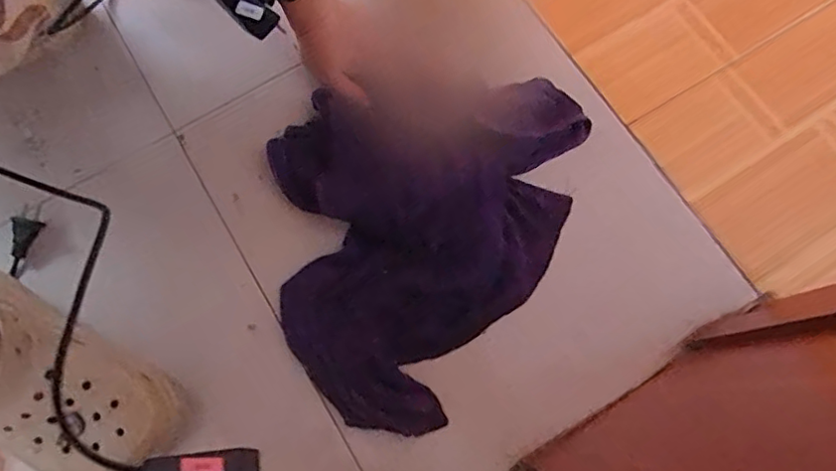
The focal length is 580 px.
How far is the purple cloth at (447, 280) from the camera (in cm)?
54.5
